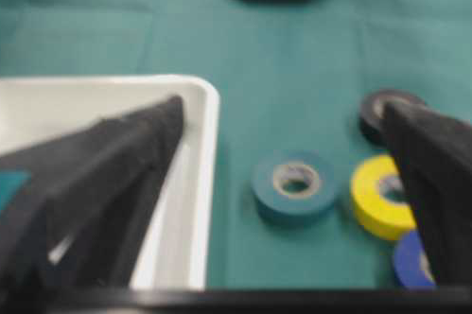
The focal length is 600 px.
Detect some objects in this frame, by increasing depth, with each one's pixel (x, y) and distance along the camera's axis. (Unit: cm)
blue tape roll: [410, 265], 43.4 cm
yellow tape roll: [387, 219], 46.4 cm
blue tape roll: [296, 188], 51.2 cm
black tape roll: [372, 109], 57.0 cm

